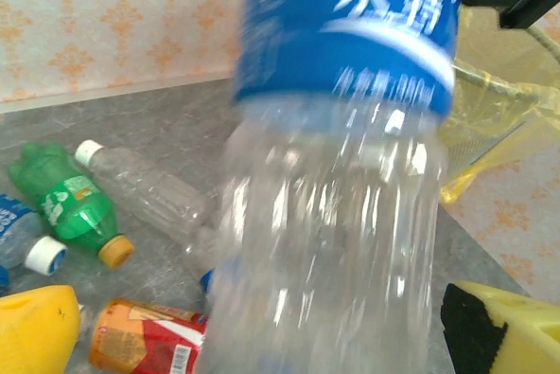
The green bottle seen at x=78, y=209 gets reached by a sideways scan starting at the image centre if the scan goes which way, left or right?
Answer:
Left.
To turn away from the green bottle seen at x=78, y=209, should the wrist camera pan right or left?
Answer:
Right.
